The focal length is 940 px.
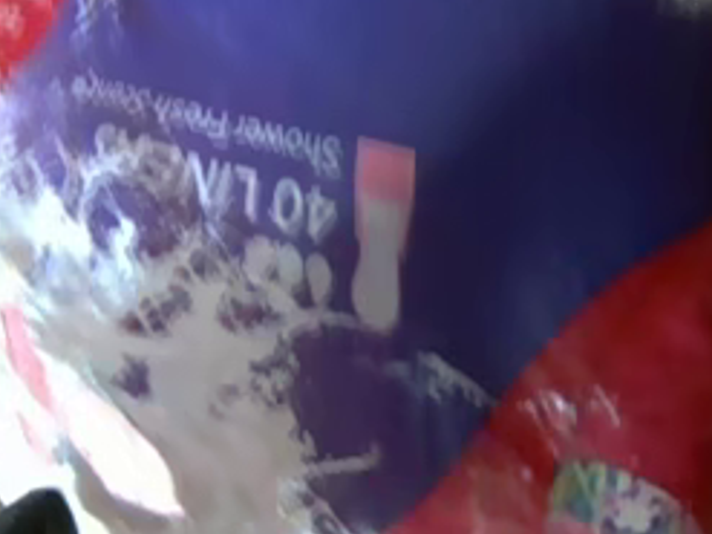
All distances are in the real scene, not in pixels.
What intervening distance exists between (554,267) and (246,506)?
0.04 meters

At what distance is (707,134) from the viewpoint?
71 millimetres

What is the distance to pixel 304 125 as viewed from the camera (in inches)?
3.45

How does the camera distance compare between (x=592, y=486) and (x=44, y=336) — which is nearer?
(x=592, y=486)

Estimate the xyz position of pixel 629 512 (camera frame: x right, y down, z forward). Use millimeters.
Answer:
(24, 22, 83)

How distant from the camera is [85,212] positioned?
10.6 cm

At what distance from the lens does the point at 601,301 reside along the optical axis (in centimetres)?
7.7

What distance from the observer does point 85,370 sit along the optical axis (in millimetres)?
109

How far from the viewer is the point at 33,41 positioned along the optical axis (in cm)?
11.4

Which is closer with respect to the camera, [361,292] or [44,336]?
[361,292]

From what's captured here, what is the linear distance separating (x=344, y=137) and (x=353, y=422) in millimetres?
27

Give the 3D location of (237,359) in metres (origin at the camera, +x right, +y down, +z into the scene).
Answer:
(-0.012, 0.009, 0.097)

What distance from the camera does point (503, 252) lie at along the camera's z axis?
7.9 centimetres

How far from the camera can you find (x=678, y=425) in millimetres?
79

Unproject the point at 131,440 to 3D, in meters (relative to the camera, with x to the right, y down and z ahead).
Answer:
(-0.024, 0.019, 0.107)

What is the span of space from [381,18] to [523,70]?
0.57 inches

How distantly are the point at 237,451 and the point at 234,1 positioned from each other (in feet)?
0.15

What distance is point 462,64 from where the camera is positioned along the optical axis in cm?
7.6

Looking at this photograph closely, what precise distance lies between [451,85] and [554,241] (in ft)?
0.05

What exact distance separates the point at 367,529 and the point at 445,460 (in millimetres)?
12

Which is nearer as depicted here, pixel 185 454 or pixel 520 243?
pixel 520 243
